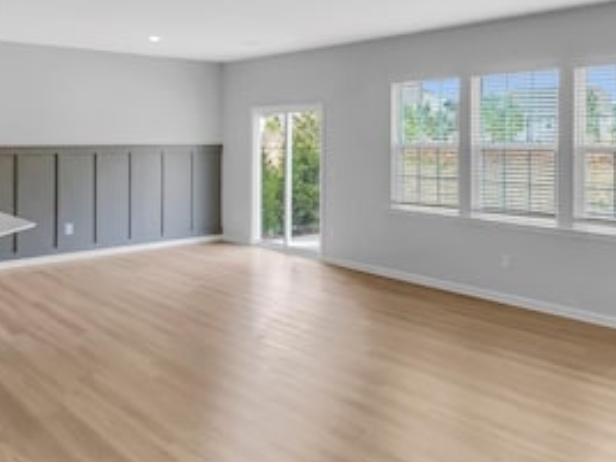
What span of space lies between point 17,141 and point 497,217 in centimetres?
566

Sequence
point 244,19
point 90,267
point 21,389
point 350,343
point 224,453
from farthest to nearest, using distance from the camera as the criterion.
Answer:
1. point 90,267
2. point 244,19
3. point 350,343
4. point 21,389
5. point 224,453

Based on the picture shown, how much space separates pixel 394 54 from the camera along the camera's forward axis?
23.1ft

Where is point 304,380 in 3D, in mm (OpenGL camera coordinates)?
(-26, -941, -4147)

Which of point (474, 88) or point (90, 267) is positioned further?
point (90, 267)

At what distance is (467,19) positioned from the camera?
597 centimetres

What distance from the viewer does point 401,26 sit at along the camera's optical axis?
6356mm

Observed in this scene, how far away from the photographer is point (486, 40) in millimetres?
6119

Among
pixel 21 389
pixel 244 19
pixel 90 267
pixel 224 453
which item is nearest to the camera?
pixel 224 453

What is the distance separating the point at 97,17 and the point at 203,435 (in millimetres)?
4267

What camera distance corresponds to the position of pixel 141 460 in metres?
3.07

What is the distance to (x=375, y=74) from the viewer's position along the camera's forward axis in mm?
7270

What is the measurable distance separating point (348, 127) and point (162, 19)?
2.63 meters

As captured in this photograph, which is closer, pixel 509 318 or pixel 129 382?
pixel 129 382

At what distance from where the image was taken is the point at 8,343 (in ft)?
15.8

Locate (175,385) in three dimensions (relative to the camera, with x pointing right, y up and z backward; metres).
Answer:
(-0.83, -0.95, -4.05)

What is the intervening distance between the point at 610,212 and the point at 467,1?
215cm

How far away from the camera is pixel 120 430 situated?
11.1ft

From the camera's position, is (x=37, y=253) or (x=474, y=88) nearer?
(x=474, y=88)

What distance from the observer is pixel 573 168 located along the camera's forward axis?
5.61m

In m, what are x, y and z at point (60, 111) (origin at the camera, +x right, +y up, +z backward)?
(-3.14, 1.53, -8.02)

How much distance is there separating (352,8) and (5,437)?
13.6 feet

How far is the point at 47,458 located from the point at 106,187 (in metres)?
5.82
